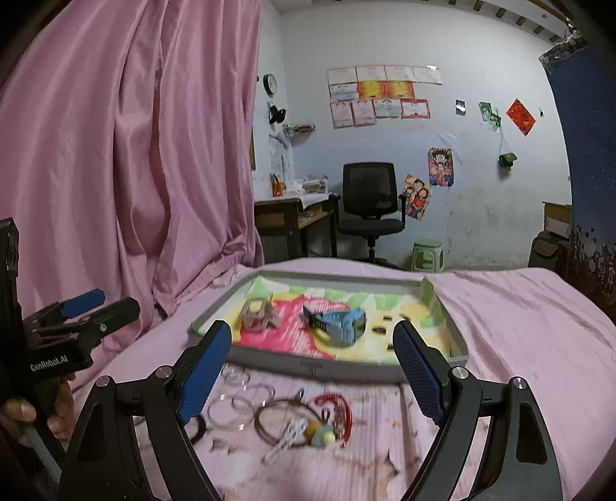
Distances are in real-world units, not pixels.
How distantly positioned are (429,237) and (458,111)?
1291 millimetres

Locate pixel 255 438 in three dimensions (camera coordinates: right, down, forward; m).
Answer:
(-0.046, 0.148, 0.152)

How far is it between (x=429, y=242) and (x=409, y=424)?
1.949m

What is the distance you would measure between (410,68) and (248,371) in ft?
8.454

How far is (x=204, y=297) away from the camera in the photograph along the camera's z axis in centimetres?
44.6

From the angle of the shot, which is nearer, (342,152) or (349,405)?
(349,405)

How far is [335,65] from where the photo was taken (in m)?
1.741

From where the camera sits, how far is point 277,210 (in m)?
1.096

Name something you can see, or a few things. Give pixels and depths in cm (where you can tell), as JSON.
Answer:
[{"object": "green stool", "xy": [427, 254], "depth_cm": 176.8}, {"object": "black office chair", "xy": [370, 200], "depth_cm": 185.1}, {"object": "red bracelet", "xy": [339, 412]}, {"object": "tray", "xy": [316, 366], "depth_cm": 22.9}, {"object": "brown cord necklace", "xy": [285, 420]}, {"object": "desk", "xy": [289, 216], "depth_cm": 109.9}]

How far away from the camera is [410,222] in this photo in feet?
6.569

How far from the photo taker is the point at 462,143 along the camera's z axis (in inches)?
64.86

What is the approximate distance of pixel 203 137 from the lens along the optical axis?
797mm

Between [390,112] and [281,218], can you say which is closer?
[281,218]

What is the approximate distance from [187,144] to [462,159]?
84.68 inches

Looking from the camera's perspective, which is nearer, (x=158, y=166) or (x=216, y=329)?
(x=216, y=329)

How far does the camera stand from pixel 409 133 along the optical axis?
1780mm

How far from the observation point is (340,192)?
2.092 metres

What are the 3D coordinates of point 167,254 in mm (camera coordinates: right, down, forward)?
(-407, -17, 589)
